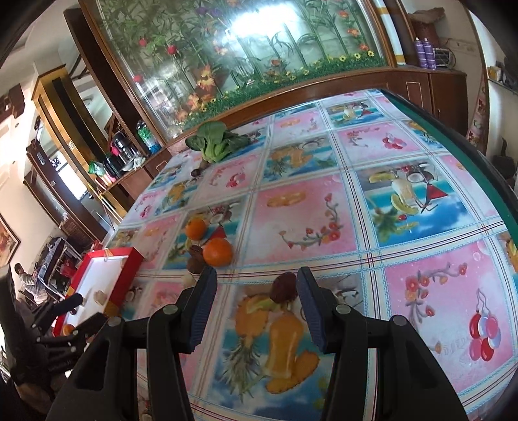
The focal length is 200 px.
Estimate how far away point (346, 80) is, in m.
0.887
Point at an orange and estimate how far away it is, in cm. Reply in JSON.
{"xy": [218, 253], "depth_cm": 20.8}
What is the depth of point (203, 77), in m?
1.041
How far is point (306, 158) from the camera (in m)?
0.311
